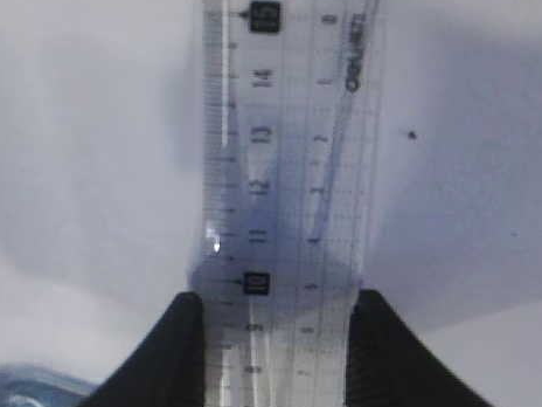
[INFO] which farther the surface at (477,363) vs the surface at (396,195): the surface at (477,363)
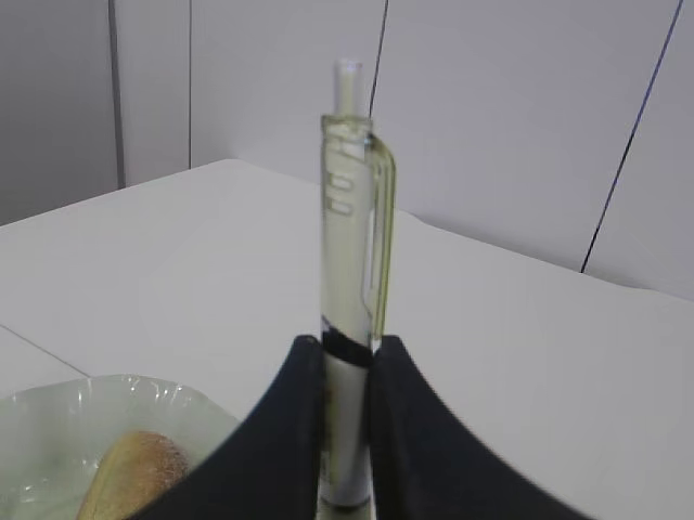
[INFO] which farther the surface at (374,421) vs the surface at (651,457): the surface at (651,457)
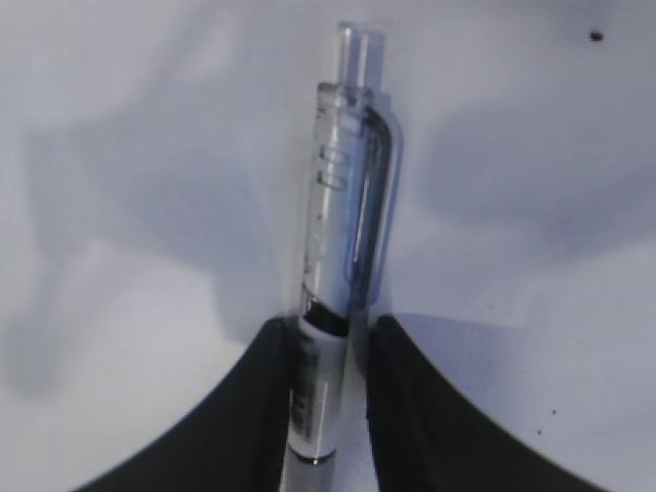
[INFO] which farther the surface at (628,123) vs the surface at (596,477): the surface at (596,477)
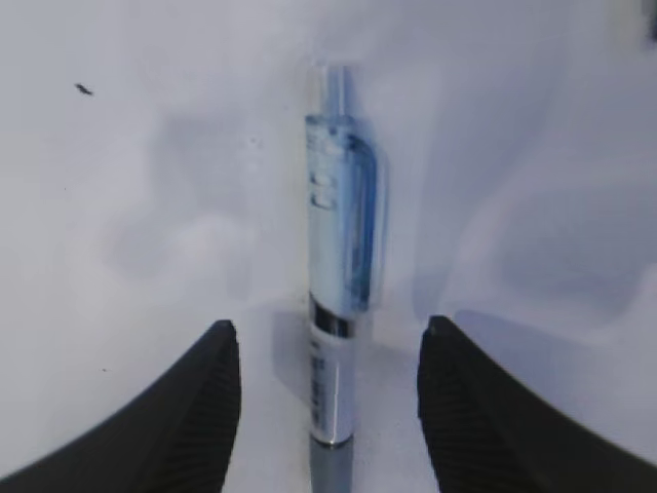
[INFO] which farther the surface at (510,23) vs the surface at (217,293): the surface at (217,293)
